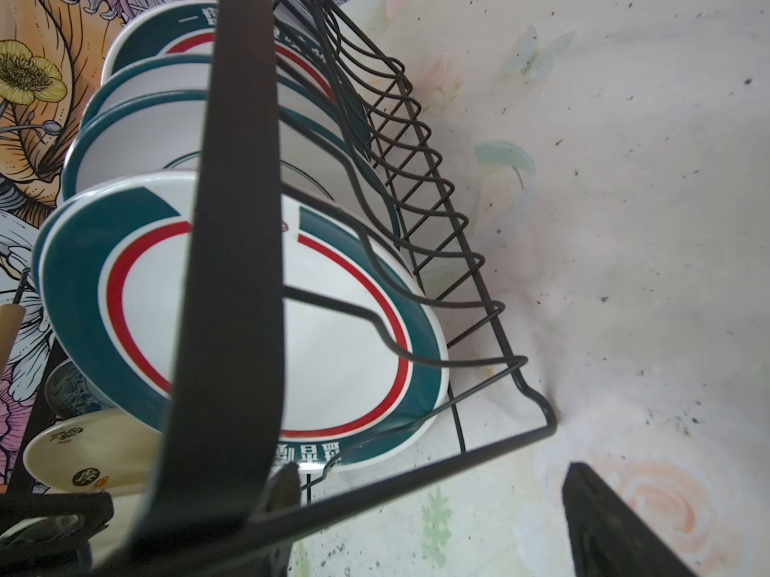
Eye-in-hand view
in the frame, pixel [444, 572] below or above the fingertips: below
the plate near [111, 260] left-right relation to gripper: left
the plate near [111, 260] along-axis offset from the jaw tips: 3 inches
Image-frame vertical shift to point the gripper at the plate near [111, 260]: up
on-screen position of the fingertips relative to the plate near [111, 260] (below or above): below
